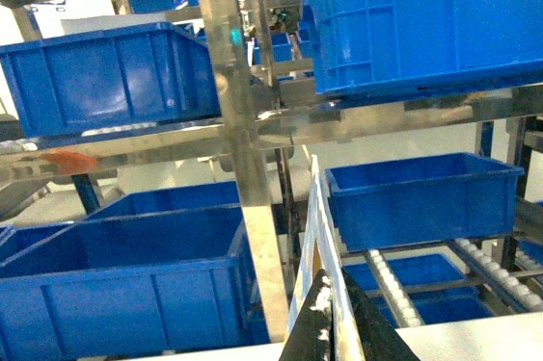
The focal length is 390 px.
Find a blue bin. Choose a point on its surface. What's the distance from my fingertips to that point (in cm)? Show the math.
Where the fingertips would meet: pixel (329, 283), depth ≈ 10.0 cm
Blue bin: pixel (79, 82), depth ≈ 71.0 cm
Ahead = object depth − fingertip depth = 71.0 − 10.0 = 61.0 cm
Right of the fingertips ≈ -40.6 cm
Down from the fingertips ≈ -23.3 cm
Total distance = √(ahead² + right² + down²) = √(61.0² + (-40.6)² + (-23.3)²) = 76.9 cm
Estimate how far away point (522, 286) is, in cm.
74.2
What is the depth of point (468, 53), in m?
0.419
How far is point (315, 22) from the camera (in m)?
0.464
